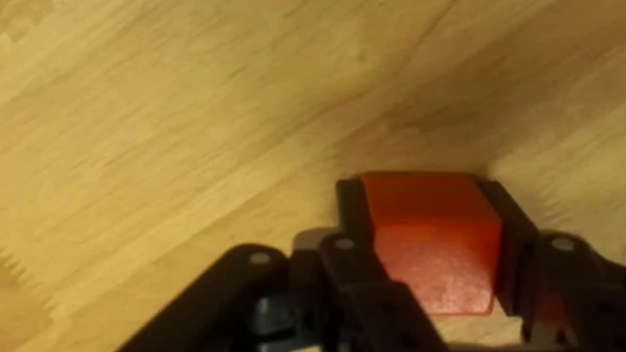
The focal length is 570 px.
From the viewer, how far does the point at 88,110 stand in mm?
173

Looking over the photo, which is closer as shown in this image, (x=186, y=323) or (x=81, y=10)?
(x=186, y=323)

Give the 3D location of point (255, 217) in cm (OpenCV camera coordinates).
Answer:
(-1.8, 1.3, 18.2)

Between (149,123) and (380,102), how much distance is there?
7.0 centimetres

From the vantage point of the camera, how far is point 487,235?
0.143 meters

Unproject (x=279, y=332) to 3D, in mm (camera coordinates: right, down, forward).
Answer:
(-7, 32, 120)

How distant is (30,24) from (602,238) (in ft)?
0.598

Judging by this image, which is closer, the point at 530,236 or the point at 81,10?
the point at 530,236

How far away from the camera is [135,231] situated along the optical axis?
0.187 metres

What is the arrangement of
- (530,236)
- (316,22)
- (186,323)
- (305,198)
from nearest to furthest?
(186,323)
(530,236)
(316,22)
(305,198)

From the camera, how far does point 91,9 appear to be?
162 millimetres

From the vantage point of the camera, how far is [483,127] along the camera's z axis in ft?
0.548

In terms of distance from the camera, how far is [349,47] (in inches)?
6.33

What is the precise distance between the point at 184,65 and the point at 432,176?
7.9 centimetres

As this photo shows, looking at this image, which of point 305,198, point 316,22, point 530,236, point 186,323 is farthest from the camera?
point 305,198

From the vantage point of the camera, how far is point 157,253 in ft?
0.621

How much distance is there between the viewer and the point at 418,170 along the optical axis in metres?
0.173

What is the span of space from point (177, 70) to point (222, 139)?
24mm

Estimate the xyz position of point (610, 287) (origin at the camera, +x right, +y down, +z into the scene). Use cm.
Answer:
(5.4, 2.0, 10.4)

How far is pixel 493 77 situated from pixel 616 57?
0.033 metres

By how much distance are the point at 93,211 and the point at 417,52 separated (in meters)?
0.113

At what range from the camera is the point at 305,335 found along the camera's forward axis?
12.3cm

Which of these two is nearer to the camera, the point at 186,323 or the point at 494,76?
the point at 186,323
